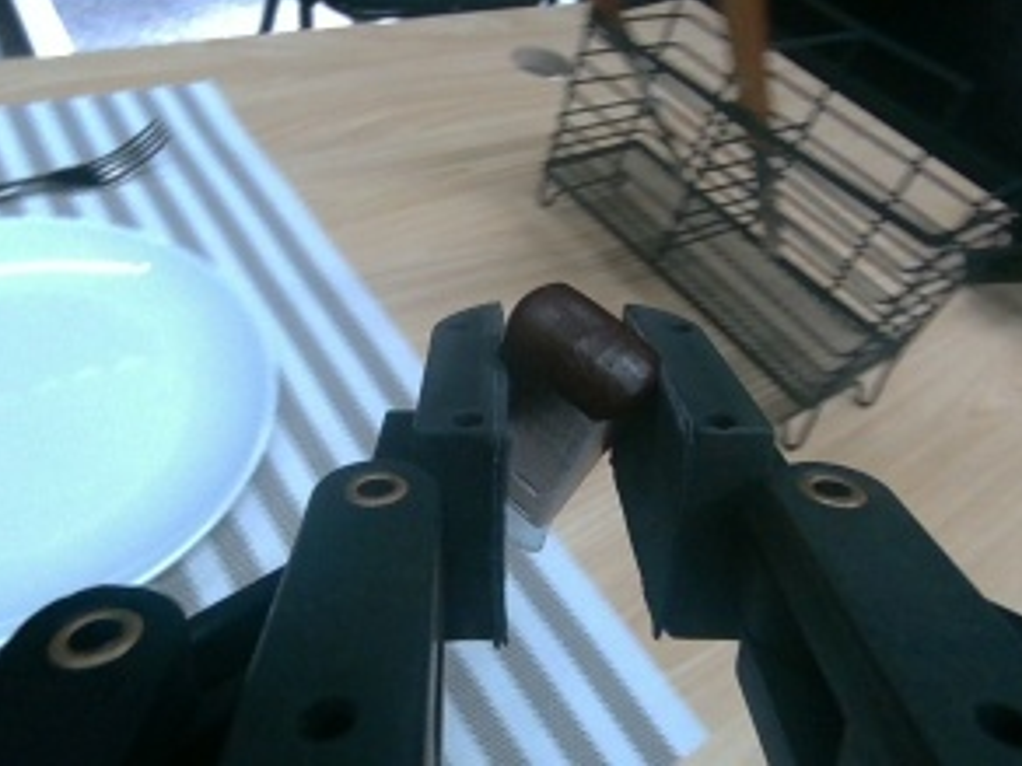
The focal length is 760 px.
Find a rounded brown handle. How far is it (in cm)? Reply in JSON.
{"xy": [582, 351], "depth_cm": 9.1}
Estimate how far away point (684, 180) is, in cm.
50.4
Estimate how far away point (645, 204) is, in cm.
48.0
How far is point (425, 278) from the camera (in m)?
0.40
